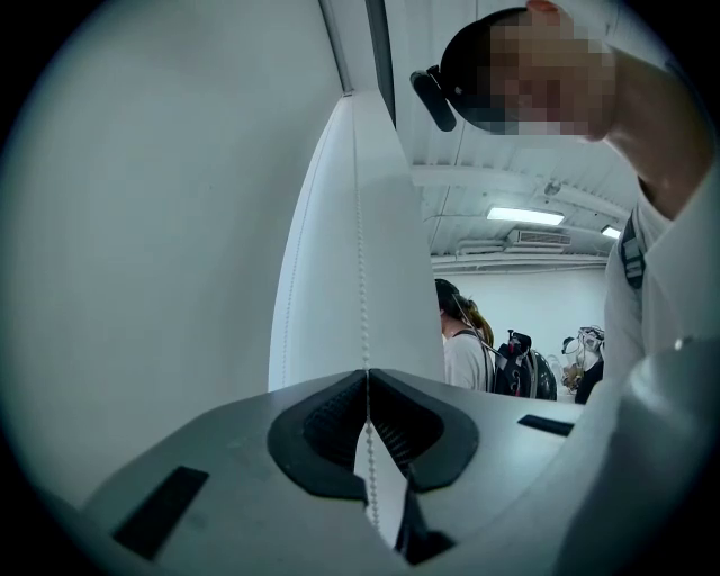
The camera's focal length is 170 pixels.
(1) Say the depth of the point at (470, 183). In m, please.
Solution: Around 1.27m.
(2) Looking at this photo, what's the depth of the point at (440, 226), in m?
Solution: Around 2.02m.
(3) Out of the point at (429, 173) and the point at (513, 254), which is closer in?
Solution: The point at (429, 173).
